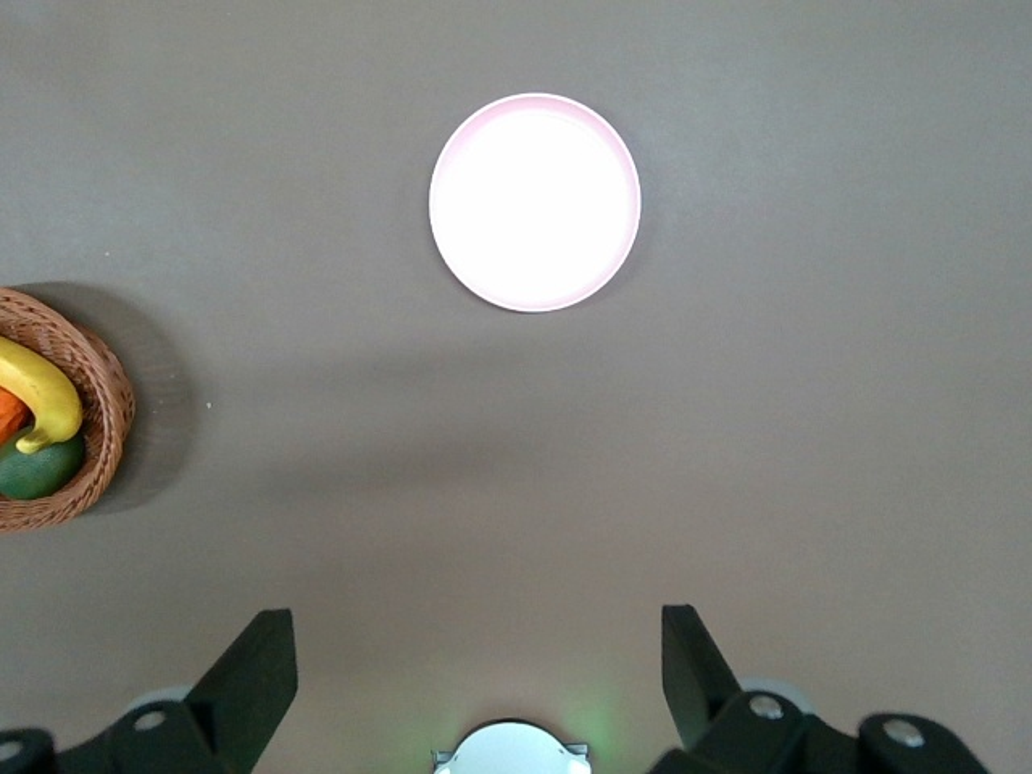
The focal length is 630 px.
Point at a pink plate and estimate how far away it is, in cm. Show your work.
Location: (536, 194)
Edge pixels: (534, 94), (534, 312)
Size in the image = 312 − 94 = 218 px
True size ≈ 19.8 cm
Distance = focal length × true size ÷ size in the image = 630 × 19.8 ÷ 218 = 57.2 cm
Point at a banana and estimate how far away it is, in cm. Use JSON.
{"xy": [29, 378], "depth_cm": 55.8}
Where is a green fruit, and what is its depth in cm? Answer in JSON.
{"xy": [29, 476], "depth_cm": 59.8}
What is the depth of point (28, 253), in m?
0.62
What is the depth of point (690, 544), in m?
0.68
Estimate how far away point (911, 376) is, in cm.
62.7
